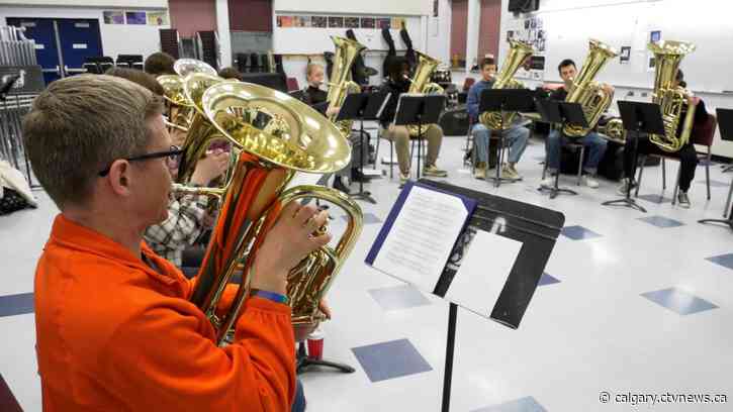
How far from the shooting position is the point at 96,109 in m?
0.87

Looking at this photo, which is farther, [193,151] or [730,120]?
[730,120]

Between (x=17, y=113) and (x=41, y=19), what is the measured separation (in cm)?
486

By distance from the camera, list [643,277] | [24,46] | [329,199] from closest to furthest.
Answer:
1. [329,199]
2. [643,277]
3. [24,46]

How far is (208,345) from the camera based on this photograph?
2.91 ft

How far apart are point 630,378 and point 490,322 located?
689mm

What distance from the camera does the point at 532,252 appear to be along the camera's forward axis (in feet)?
4.26

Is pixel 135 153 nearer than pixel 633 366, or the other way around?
pixel 135 153

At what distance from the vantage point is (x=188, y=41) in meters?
10.8

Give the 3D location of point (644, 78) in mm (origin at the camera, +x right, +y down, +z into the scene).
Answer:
(4116, -1893, 7527)

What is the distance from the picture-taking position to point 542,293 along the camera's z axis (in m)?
3.04

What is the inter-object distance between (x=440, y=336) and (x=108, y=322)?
1.99 metres

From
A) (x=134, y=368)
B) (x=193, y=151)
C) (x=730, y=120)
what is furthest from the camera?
(x=730, y=120)

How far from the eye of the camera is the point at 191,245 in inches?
87.4

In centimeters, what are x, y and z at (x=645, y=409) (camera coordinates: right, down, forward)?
(114, 83, 208)

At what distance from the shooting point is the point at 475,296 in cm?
134

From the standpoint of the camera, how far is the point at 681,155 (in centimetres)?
486

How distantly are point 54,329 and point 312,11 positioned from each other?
11.6 metres

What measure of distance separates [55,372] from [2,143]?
22.6 feet

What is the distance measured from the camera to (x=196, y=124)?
1.69m

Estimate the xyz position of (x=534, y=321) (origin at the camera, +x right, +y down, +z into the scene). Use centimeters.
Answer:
(90, 62, 272)

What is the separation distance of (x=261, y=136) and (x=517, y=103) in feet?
15.3

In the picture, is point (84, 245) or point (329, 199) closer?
point (84, 245)
